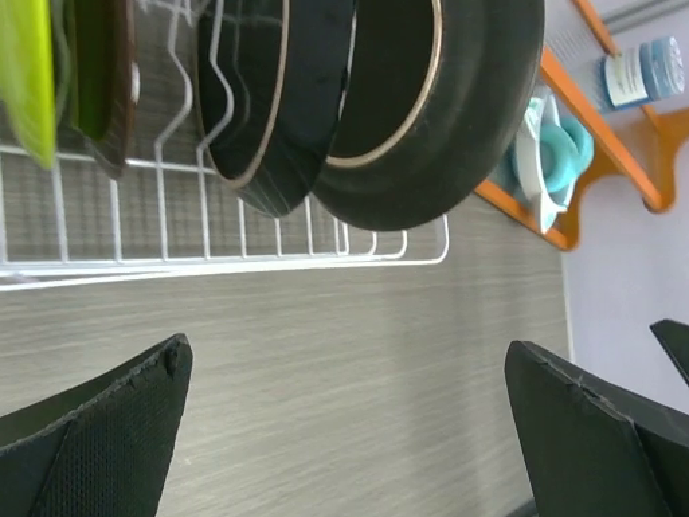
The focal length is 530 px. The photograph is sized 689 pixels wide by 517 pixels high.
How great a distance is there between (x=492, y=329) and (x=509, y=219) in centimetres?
15.6

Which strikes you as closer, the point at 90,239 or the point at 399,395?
the point at 90,239

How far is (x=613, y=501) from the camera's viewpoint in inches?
3.34

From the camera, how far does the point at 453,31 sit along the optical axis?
0.920 feet

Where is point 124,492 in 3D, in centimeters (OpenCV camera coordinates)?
(-4.4, 4.7, 10.4)

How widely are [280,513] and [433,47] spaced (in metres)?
0.346

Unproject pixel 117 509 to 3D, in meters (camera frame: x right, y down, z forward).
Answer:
(-0.044, 0.049, 0.101)

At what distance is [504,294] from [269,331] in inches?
14.52

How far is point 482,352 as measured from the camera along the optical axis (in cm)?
62.2

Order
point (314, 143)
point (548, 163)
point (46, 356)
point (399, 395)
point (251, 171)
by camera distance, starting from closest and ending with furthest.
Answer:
point (314, 143) → point (251, 171) → point (46, 356) → point (399, 395) → point (548, 163)

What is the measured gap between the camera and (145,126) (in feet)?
1.195

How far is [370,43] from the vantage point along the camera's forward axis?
323mm

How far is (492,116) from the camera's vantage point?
0.285 m

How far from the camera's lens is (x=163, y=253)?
362mm

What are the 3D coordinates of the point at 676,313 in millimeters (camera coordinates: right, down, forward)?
(490, 81, 752)

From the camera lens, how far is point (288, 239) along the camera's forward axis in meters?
0.438

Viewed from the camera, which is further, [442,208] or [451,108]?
[442,208]

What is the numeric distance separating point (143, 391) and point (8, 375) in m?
0.230

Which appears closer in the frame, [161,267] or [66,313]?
[66,313]

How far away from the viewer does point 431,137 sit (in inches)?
11.75

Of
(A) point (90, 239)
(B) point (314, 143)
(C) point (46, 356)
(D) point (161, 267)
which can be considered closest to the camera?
(B) point (314, 143)

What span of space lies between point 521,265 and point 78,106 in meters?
0.601

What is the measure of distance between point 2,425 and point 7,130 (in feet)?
0.912
